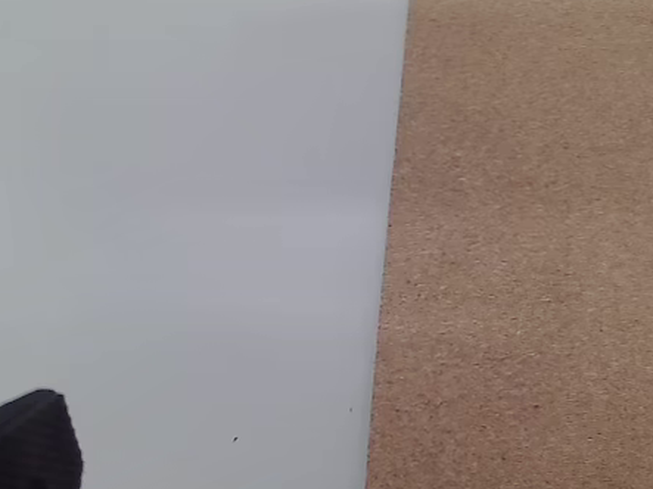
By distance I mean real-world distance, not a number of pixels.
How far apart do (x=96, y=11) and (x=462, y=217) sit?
9.78 inches

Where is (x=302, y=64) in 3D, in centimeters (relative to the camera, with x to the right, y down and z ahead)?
(-1.2, -8.6, 38.2)

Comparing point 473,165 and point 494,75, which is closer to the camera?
point 473,165

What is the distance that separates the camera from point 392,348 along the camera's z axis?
303 mm

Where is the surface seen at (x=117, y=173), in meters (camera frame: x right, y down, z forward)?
(-0.099, -0.033, 0.367)

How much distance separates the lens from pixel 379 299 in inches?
12.42

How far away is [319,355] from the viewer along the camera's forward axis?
0.308 m

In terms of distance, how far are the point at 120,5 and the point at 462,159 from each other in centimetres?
22.1

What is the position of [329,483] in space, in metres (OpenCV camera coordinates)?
(0.000, 0.086, 0.283)

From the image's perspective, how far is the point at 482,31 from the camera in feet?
1.224

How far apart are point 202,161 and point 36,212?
0.286 feet

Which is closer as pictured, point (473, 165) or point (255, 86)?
point (473, 165)

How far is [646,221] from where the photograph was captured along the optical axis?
12.26 inches

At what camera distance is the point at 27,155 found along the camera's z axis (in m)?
0.384

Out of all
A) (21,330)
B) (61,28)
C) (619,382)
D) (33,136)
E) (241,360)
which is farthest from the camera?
(61,28)

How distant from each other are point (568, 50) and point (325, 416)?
0.202 metres

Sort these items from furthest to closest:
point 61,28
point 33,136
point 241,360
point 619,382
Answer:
1. point 61,28
2. point 33,136
3. point 241,360
4. point 619,382

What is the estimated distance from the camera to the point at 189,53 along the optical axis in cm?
39.8

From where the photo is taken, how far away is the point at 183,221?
1.142 feet

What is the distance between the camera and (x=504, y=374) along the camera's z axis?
0.954ft

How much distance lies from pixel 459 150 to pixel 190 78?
139 mm

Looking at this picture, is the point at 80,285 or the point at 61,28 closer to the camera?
the point at 80,285

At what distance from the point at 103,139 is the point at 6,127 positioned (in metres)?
0.067
